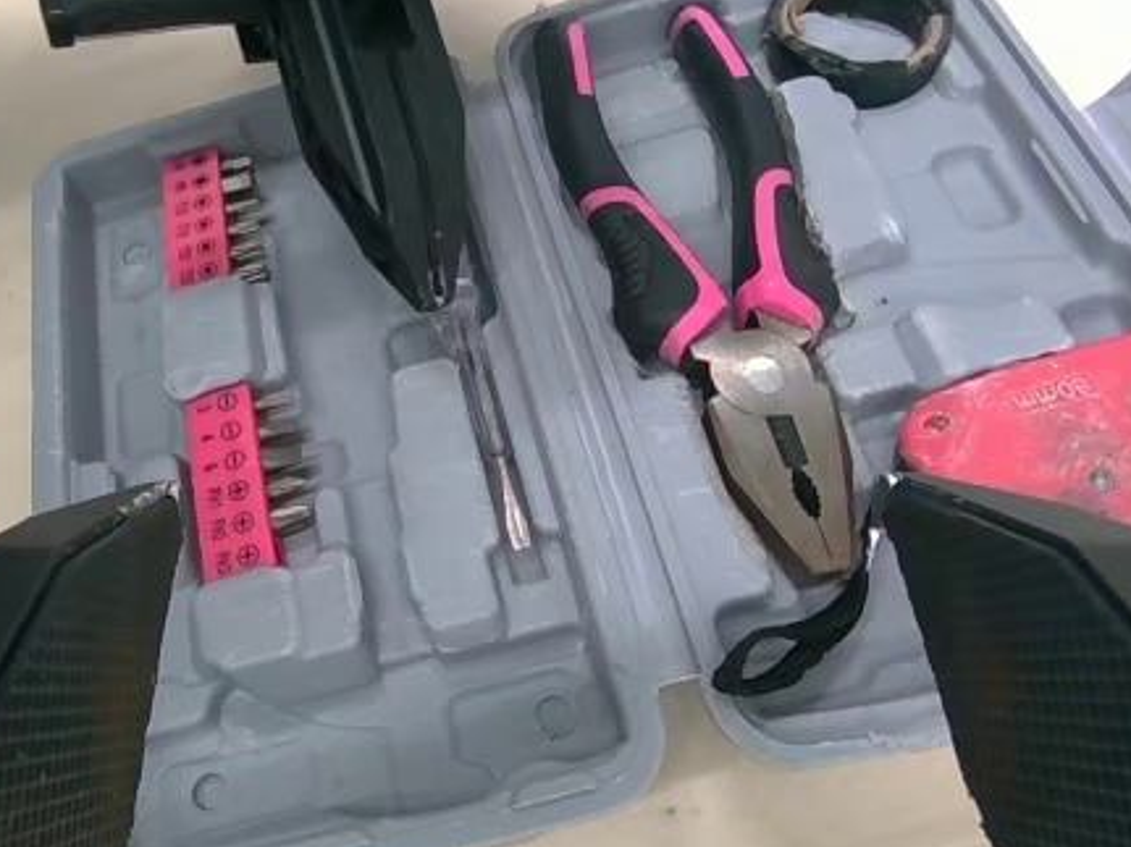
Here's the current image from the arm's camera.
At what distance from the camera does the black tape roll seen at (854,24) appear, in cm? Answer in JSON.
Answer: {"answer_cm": 26.4}
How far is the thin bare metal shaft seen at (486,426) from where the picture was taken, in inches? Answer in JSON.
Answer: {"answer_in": 8.7}
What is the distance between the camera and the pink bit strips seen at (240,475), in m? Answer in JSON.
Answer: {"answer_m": 0.223}
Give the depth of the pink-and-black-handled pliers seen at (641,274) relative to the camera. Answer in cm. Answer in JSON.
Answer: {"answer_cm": 22.2}
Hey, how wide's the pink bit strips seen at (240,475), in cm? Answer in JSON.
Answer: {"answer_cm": 1.6}
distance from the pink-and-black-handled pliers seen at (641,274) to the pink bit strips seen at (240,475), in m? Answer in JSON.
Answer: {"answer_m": 0.097}
